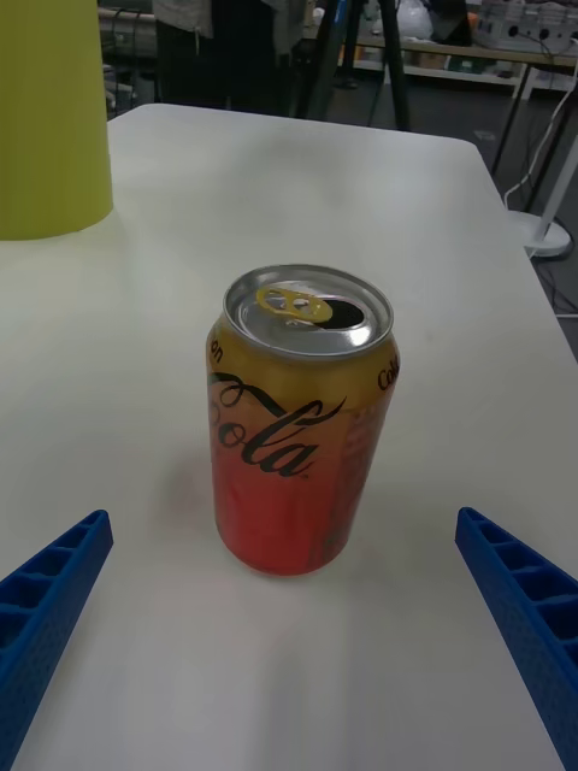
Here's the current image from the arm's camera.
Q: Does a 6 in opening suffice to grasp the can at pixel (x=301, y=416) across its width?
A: Yes.
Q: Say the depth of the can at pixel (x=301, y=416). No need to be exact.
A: 6 in.
